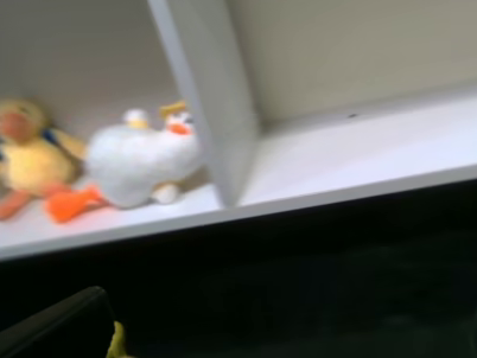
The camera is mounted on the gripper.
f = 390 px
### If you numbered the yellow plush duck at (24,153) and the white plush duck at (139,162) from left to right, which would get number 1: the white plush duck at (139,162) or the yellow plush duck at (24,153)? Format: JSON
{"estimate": "the yellow plush duck"}

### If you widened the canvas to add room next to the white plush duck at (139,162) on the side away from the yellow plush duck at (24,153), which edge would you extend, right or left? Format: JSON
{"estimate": "right"}

